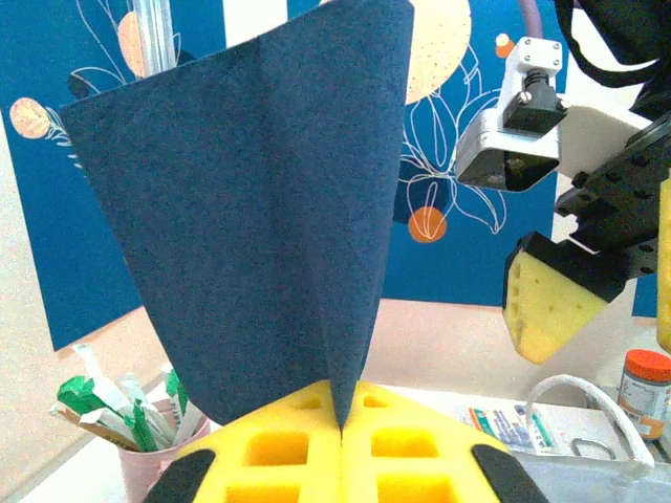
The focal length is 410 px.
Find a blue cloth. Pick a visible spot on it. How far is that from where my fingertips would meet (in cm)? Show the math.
Where the fingertips would meet: at (343, 404), depth ≈ 9.4 cm
Blue cloth: at (241, 167), depth ≈ 10.1 cm
Forward = object depth − fingertip depth = 10.1 − 9.4 = 0.7 cm
Right of the fingertips ≈ -2.5 cm
Down from the fingertips ≈ -5.5 cm
Distance = √(forward² + right² + down²) = √(0.7² + (-2.5)² + (-5.5)²) = 6.1 cm
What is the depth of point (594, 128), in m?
0.194
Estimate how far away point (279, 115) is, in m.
0.087
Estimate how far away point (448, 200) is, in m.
0.660
